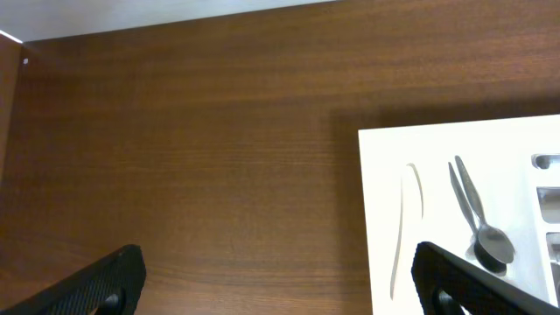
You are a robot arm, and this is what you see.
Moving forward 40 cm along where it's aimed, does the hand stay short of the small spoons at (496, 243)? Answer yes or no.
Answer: no
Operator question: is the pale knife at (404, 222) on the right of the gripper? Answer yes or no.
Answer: yes
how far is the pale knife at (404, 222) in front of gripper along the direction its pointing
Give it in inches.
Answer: 8.6 in.
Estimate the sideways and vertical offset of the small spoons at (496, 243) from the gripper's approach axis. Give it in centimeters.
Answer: Shift 25.4 cm to the right and 16.3 cm down.
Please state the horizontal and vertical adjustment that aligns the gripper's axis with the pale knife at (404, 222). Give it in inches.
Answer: In the gripper's own frame, pointing the fingers straight at the pale knife at (404, 222) calls for a shift of 6.2 in to the right and 6.3 in down.
